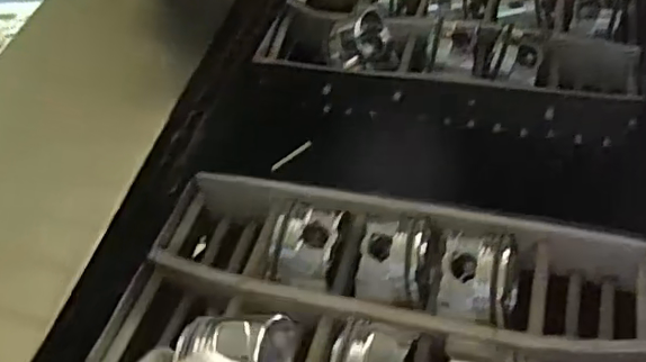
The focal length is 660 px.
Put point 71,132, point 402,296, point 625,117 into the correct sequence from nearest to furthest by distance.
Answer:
point 402,296, point 625,117, point 71,132

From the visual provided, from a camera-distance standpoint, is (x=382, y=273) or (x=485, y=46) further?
(x=485, y=46)

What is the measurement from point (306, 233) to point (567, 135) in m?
0.325

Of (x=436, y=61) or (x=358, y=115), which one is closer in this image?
(x=436, y=61)

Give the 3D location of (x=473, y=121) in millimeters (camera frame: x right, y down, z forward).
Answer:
(168, -66, 736)

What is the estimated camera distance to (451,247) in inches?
20.43

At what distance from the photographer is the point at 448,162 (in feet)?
2.474

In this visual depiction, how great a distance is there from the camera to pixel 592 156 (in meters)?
0.695

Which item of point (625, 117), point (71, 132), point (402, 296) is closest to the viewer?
point (402, 296)

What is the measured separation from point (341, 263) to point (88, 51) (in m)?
0.385

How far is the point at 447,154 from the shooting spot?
0.751m

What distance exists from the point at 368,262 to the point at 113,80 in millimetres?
406

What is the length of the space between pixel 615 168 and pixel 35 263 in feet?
2.070

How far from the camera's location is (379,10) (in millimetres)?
773

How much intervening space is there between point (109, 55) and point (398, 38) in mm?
332

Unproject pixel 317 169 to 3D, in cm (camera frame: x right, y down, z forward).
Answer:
(-0.6, -1.4, 79.0)

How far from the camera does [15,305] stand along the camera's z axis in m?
0.706

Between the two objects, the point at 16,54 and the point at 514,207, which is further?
the point at 514,207

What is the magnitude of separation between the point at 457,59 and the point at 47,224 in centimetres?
48.3

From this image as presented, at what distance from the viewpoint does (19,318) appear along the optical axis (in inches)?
28.12

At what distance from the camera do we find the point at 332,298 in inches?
20.74

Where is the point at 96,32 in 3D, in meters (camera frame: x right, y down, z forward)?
(-0.252, -0.166, 0.733)

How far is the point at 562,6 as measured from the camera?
0.791 m
